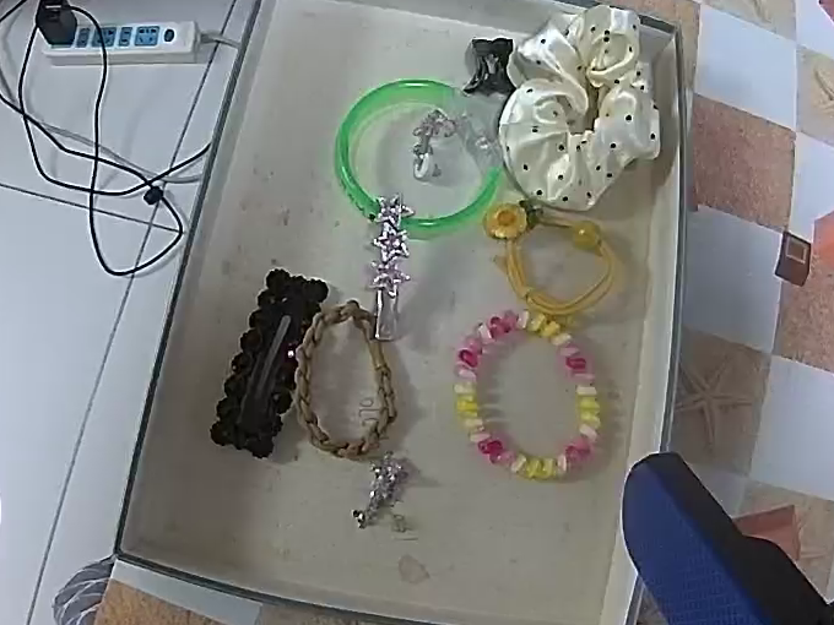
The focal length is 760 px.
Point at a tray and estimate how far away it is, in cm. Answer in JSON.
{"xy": [494, 555], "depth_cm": 29.2}
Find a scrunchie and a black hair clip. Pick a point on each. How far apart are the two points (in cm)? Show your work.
Scrunchie: pixel (577, 124), depth ≈ 34.3 cm
Black hair clip: pixel (255, 400), depth ≈ 31.0 cm
Difference in the image plane ≈ 19.3 cm
Depth difference = 34.3 − 31.0 = 3.3 cm
Straight-line distance = √(difference in the image plane² + depth difference²) = √(19.3² + 3.3²) = 19.6 cm
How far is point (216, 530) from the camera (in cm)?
30.0
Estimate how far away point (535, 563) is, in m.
0.290
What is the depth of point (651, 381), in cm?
30.0
